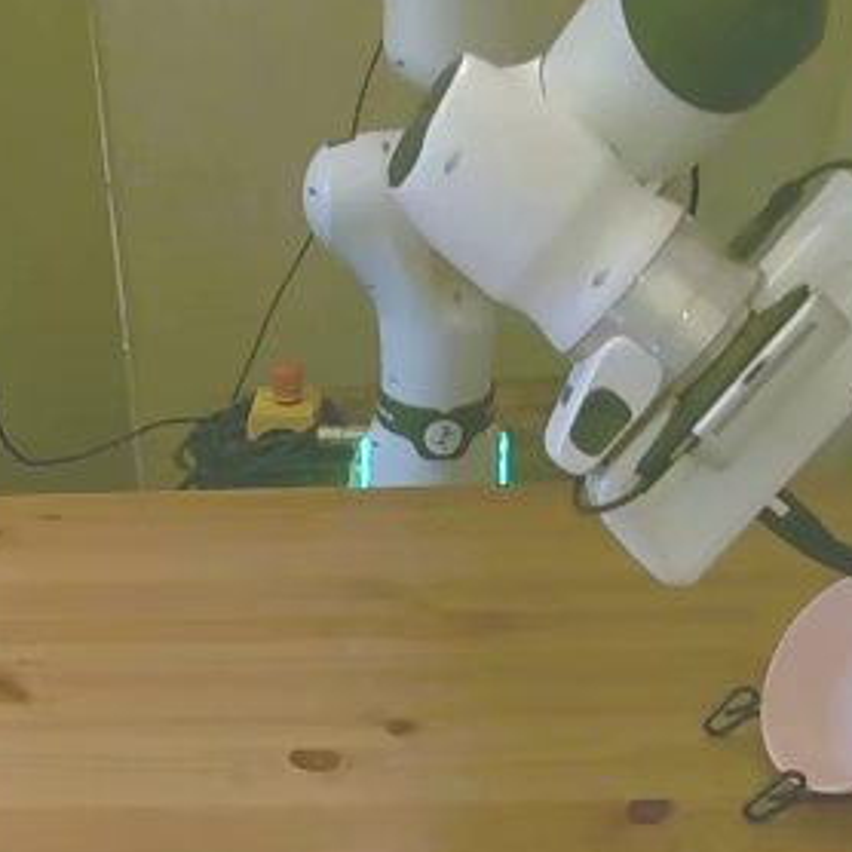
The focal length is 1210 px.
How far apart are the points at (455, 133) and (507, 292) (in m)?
0.077
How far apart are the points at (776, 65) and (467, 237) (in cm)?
15.0
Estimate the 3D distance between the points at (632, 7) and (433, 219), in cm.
12.4
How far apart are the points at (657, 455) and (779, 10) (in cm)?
19.9
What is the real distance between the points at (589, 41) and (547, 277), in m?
0.115
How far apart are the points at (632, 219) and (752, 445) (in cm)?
12.5
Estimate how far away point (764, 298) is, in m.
0.569
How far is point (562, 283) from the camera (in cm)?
56.4
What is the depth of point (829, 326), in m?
0.569
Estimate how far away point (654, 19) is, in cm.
53.4
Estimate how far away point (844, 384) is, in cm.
57.3
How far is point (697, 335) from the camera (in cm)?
55.3
